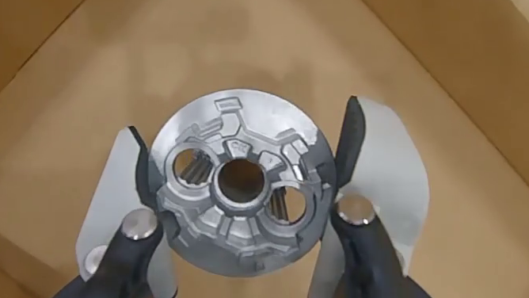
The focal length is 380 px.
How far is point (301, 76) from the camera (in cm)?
17.6
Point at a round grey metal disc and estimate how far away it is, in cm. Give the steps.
Pixel: (242, 184)
Opposite edges: (243, 89), (243, 275)
Apparent span = 275 − 89 = 186 px
Real span ≈ 5.4 cm
Depth = focal length × real span / apparent span = 380 × 5.4 / 186 = 11.0 cm
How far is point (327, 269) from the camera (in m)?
0.085
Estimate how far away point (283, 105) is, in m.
0.112
